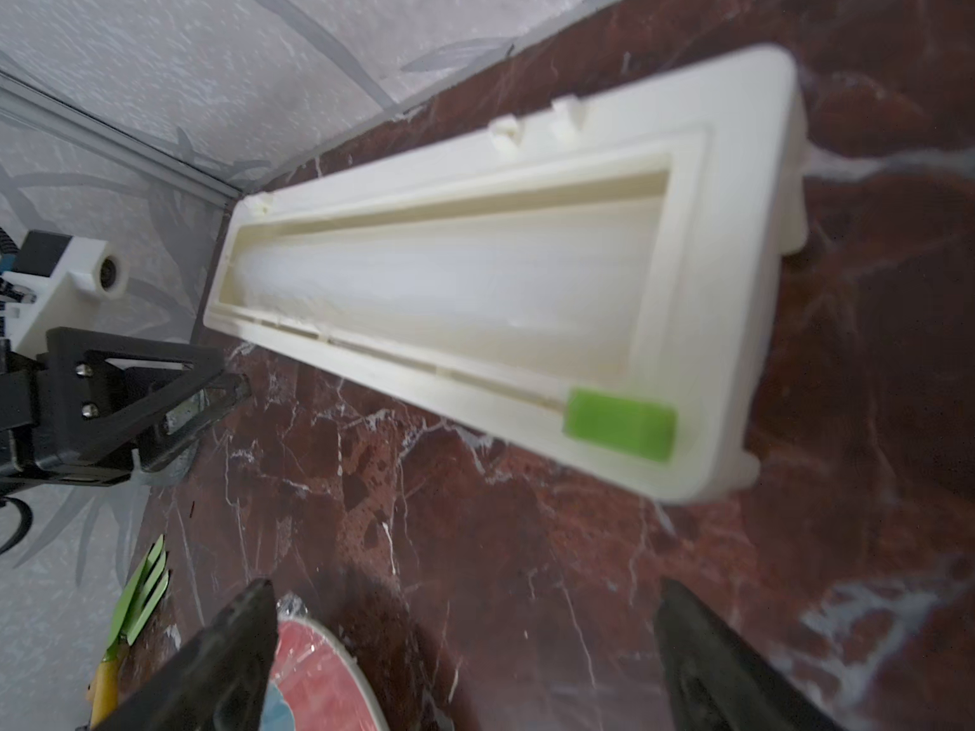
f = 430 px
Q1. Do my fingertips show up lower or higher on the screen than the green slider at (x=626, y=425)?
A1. lower

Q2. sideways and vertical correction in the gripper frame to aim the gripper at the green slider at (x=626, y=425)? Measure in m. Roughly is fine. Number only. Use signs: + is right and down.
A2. [0.03, -0.04]

